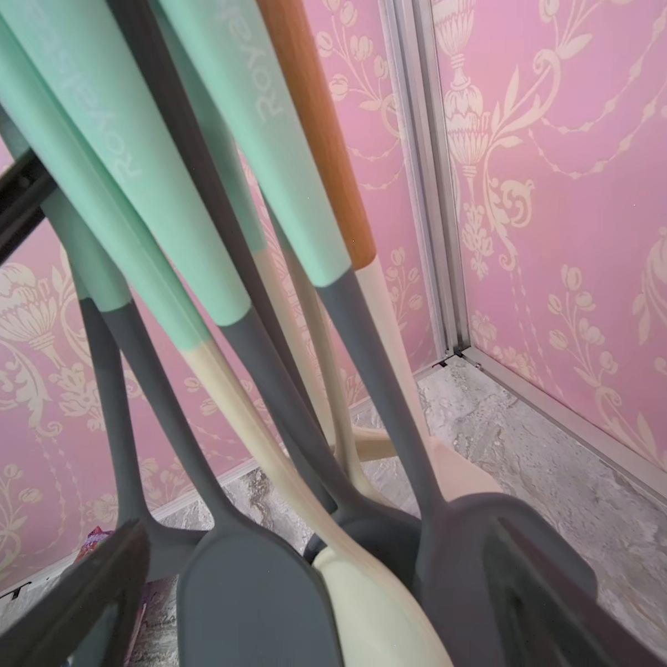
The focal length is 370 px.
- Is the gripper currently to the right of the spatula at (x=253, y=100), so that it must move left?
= Yes.
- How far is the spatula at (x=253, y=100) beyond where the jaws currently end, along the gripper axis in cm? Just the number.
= 2.5
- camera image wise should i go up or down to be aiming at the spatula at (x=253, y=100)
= up
